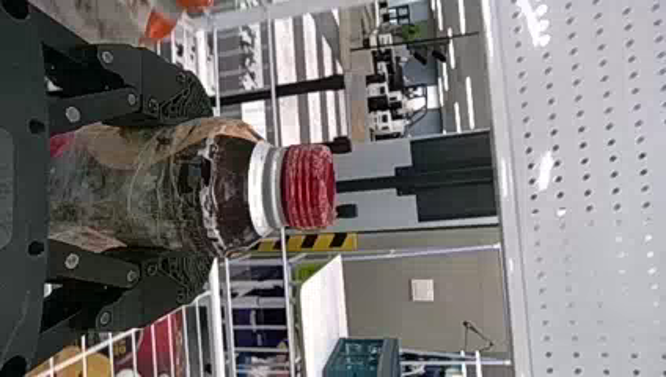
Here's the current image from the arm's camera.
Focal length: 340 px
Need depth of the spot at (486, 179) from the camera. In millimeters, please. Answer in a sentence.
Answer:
Its depth is about 1196 mm.
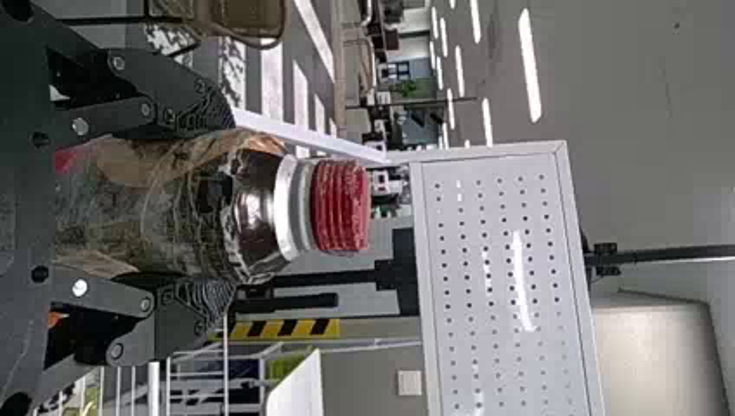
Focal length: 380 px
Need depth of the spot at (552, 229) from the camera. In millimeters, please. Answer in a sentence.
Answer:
Its depth is about 441 mm.
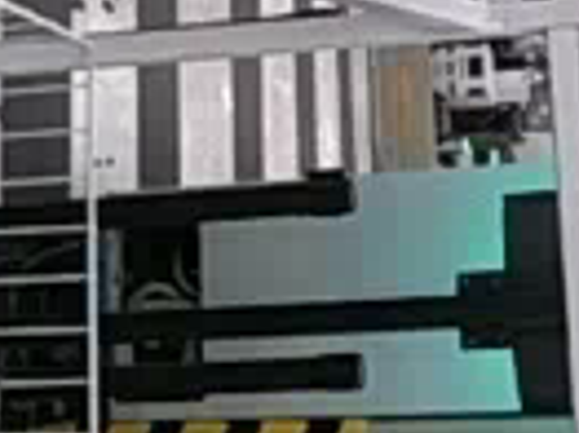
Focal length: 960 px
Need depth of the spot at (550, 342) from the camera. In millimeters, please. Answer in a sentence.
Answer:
Its depth is about 1389 mm.
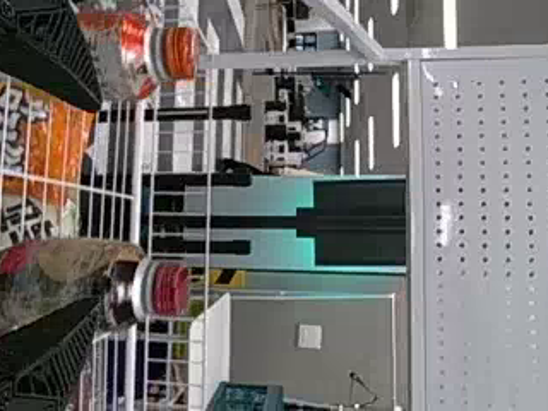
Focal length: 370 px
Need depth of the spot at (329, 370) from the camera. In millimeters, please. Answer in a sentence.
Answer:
Its depth is about 2069 mm.
